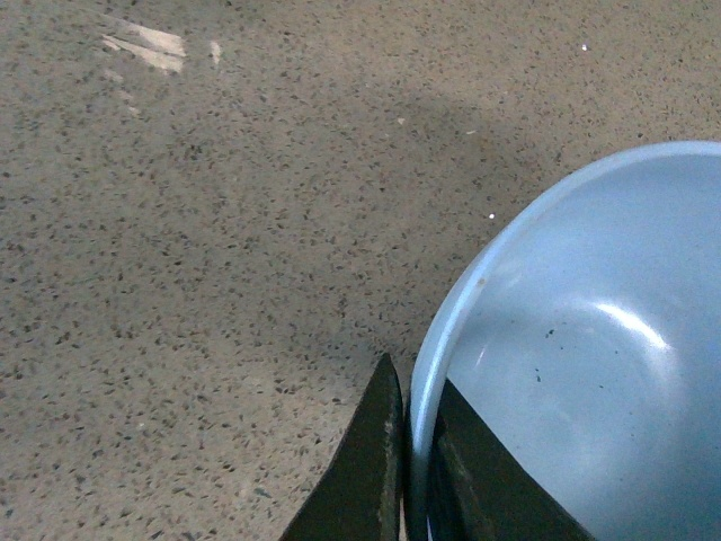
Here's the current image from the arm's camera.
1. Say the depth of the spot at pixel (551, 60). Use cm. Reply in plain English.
The spot at pixel (551, 60) lies at roughly 23 cm from the camera.
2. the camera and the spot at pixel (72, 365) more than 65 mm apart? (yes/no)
yes
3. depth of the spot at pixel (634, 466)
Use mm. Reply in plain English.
From where the picture was taken, the spot at pixel (634, 466) is about 135 mm away.
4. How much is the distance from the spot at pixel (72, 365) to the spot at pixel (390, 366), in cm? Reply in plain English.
distance from the spot at pixel (72, 365) to the spot at pixel (390, 366) is roughly 13 cm
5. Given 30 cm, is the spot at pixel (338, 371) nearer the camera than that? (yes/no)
yes
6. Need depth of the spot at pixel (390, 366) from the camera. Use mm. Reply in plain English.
Measured from the camera, the spot at pixel (390, 366) is 94 mm away.
